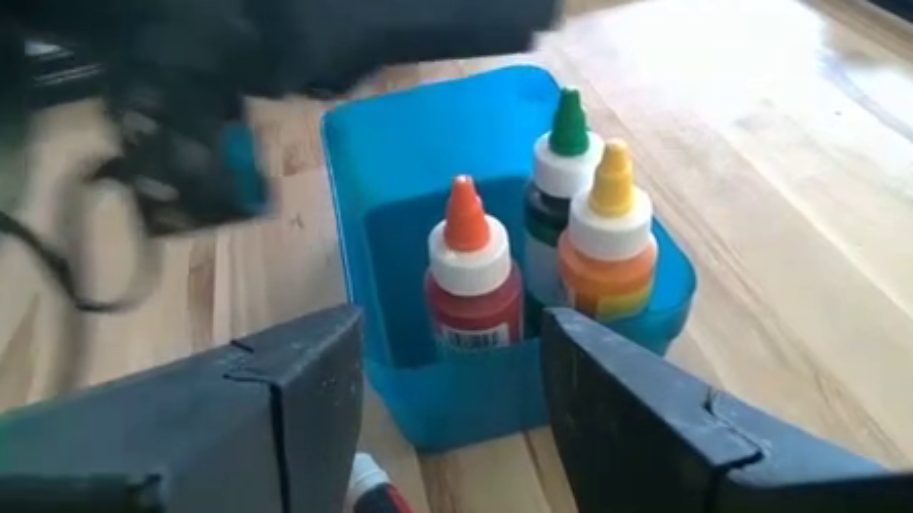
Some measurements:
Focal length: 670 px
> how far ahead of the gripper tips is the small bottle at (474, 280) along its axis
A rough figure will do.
10 cm
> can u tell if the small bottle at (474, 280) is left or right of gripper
Right
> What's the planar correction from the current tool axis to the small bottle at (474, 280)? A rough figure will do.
Right 1 cm, then down 4 cm
